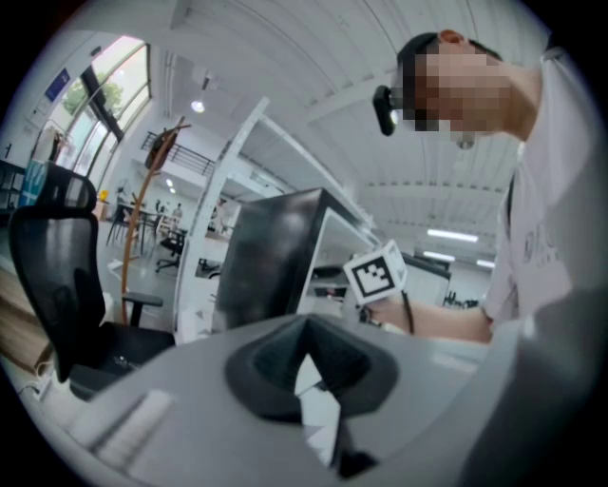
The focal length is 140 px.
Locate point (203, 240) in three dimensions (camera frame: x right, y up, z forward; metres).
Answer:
(-0.468, 0.012, 0.582)

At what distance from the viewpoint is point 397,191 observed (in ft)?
7.962

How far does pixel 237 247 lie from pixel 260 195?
1.746ft

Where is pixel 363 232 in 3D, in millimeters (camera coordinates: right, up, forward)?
(137, 24, 321)

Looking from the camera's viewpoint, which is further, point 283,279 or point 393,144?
point 393,144

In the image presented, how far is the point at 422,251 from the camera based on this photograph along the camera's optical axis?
15.010ft

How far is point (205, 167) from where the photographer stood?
171.30 inches

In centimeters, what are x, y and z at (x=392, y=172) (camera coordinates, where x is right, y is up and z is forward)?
(150.8, 120.6, 208.6)

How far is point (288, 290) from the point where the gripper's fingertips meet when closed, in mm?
93

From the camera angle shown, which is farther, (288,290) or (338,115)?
(338,115)

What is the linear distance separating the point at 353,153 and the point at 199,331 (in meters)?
2.644

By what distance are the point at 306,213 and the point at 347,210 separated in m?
0.090

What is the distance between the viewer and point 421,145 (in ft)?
4.341

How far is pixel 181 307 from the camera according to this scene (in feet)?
1.678

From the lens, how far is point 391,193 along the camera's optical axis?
256.1cm

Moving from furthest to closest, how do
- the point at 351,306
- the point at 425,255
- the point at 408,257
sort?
the point at 425,255 > the point at 408,257 > the point at 351,306

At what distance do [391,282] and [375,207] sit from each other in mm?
3923

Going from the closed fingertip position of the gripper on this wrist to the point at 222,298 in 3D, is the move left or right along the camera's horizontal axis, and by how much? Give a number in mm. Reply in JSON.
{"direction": "left", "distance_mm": 244}

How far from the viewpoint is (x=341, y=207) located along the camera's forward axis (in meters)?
0.238

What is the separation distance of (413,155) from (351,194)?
1186 mm

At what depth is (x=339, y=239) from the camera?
1.326 ft

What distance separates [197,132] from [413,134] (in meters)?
6.518

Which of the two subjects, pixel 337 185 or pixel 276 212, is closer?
pixel 276 212

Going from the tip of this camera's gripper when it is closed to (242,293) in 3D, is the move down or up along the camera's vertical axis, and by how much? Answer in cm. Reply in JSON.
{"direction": "down", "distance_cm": 5.6}

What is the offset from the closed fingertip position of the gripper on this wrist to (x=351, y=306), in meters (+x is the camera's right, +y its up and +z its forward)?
(0.066, -0.050, 0.103)

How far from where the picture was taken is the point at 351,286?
205 millimetres

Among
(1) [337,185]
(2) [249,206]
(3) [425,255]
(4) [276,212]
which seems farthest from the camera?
(3) [425,255]
